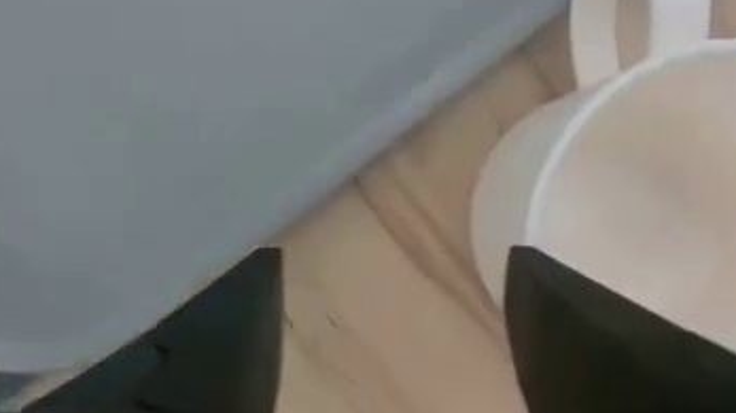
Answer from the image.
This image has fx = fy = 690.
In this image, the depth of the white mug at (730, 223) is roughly 9.2 inches.
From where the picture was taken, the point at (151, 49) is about 9.0 inches away.
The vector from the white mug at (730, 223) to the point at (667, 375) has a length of 7.5 inches.
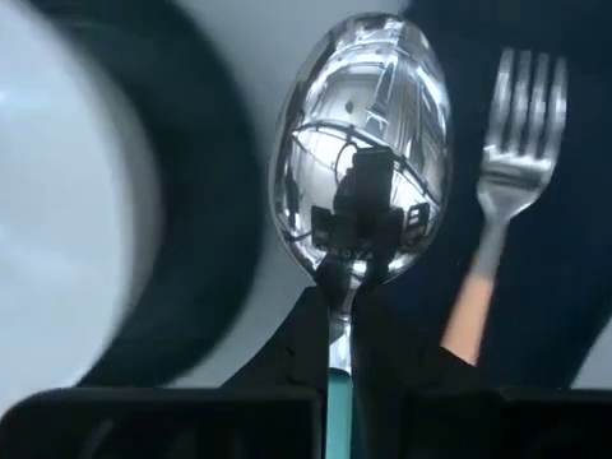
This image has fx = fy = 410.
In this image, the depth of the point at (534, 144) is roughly 6.4 inches.
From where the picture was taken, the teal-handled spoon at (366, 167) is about 3.8 inches away.
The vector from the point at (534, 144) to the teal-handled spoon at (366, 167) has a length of 4.0 inches.
